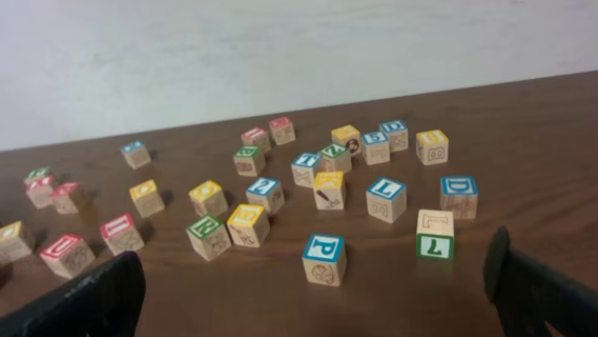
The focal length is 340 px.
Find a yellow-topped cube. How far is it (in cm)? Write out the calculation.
Location: (248, 225)
Endpoints: (228, 225), (269, 225)
Apparent size = 269 - 228 = 41 px
Real size ≈ 4.2 cm
Distance = focal length * real size / apparent size = 340 * 4.2 / 41 = 34.8 cm
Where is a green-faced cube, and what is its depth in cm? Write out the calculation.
Location: (206, 232)
Endpoints: (197, 220), (219, 253)
Apparent size = sqrt((219 - 197)^2 + (253 - 220)^2) = 40 px
Real size ≈ 4.0 cm
Distance = focal length * real size / apparent size = 340 * 4.0 / 40 = 34.0 cm
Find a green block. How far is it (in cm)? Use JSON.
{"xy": [435, 246], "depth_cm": 29.1}
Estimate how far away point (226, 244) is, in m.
0.345
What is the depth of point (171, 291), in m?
0.315
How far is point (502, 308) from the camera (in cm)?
8.9
